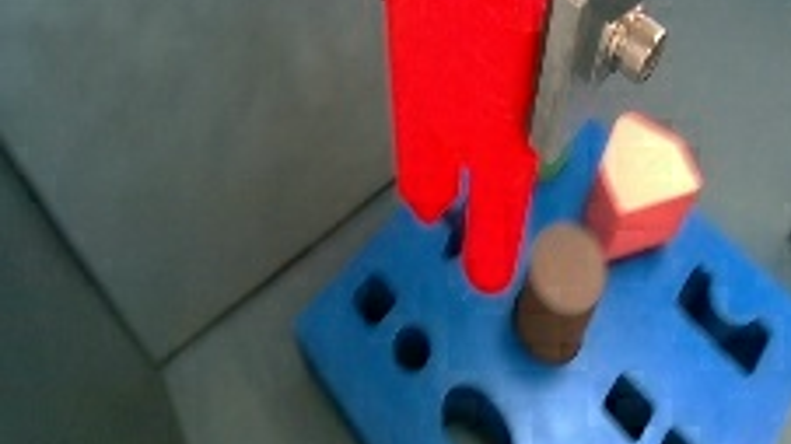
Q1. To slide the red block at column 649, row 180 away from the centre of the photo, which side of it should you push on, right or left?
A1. Left

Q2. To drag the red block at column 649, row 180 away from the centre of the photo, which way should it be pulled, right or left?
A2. Right

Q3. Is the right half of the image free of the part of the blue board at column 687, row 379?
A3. No

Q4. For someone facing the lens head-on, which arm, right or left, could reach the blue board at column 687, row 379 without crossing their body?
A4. Left

